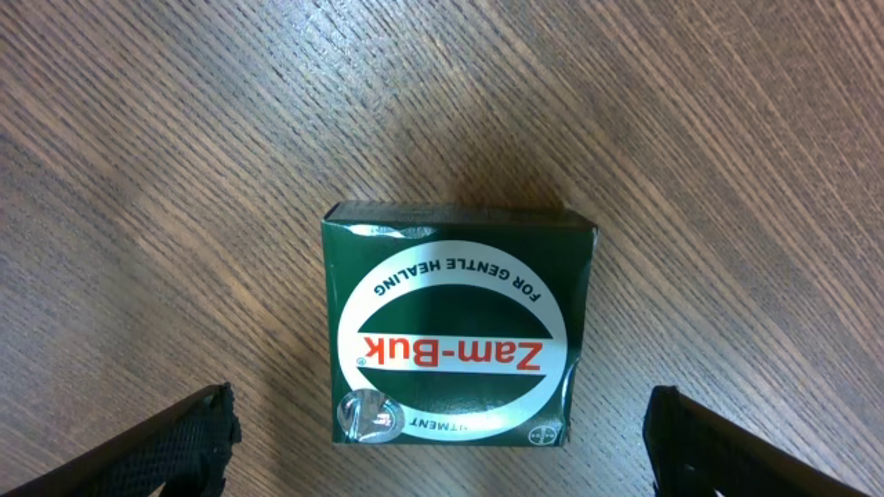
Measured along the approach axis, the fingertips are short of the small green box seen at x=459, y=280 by 22 millimetres.
